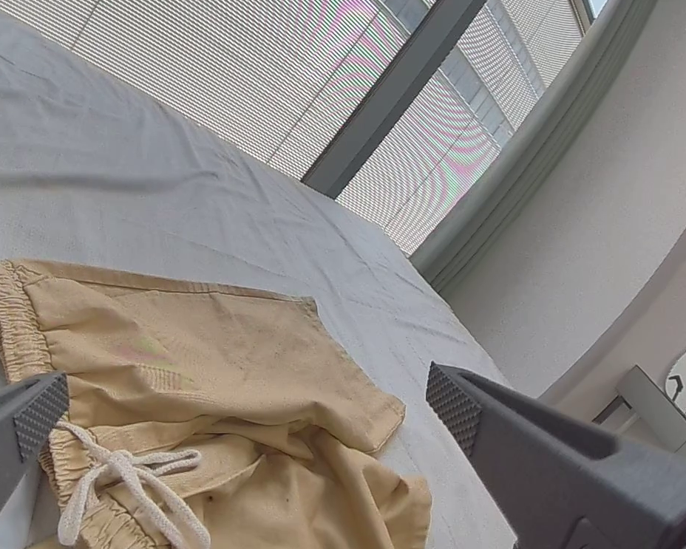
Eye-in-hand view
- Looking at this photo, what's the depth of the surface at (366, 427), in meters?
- about 0.475 m
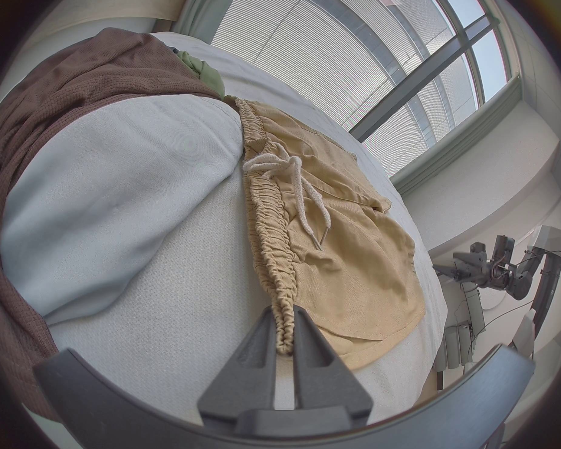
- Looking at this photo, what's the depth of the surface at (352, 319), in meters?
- about 0.133 m
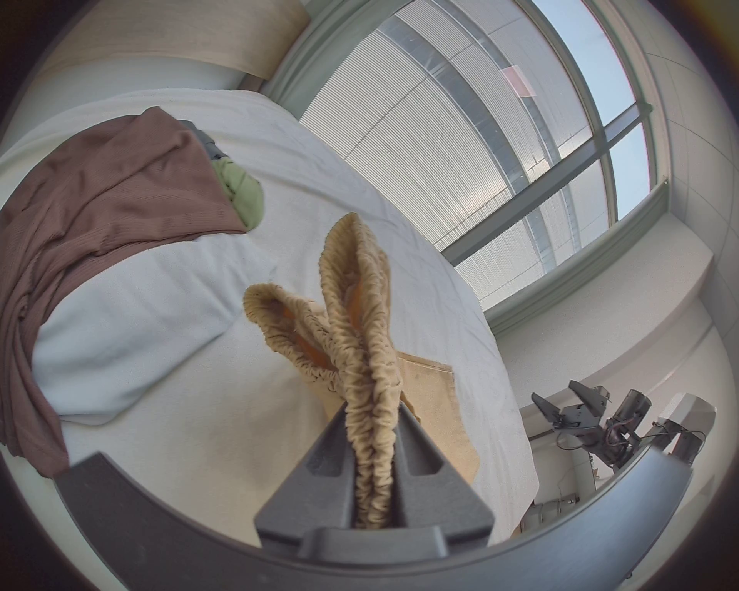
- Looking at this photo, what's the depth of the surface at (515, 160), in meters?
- about 0.943 m
